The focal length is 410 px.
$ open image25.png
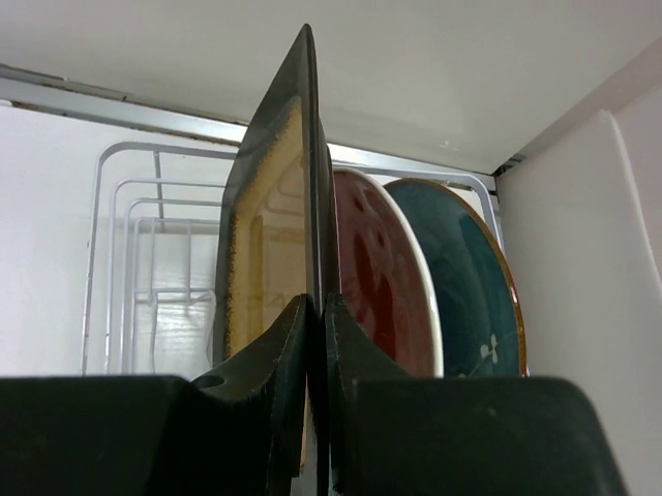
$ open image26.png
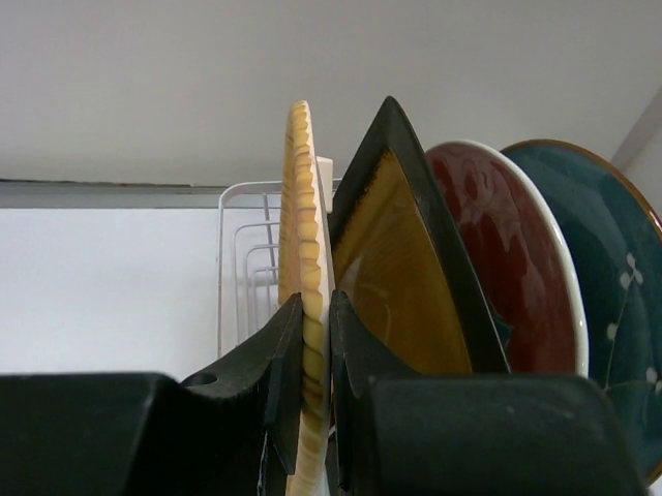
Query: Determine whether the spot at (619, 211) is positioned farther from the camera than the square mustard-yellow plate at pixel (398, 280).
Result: no
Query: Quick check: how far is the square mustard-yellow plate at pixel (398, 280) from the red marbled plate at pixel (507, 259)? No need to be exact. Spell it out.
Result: fifty-nine millimetres
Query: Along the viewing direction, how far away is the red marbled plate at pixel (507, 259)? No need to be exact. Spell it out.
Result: one hundred ninety-six millimetres
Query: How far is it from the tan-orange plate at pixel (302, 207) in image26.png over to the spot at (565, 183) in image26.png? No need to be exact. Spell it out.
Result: one hundred forty-two millimetres
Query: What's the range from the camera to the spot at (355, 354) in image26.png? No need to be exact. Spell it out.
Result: ninety-one millimetres
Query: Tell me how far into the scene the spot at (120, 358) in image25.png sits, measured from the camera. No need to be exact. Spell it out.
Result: three hundred twenty-five millimetres
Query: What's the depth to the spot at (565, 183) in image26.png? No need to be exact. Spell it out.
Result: two hundred seven millimetres
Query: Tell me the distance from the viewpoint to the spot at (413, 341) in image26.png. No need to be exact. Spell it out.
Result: two hundred fourteen millimetres
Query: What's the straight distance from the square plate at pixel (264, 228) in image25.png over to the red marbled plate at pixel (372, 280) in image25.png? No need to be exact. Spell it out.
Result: sixty-eight millimetres
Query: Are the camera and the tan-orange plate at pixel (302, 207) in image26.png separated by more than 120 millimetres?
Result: yes
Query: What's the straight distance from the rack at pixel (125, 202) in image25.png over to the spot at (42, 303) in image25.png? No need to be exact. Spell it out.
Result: one hundred six millimetres
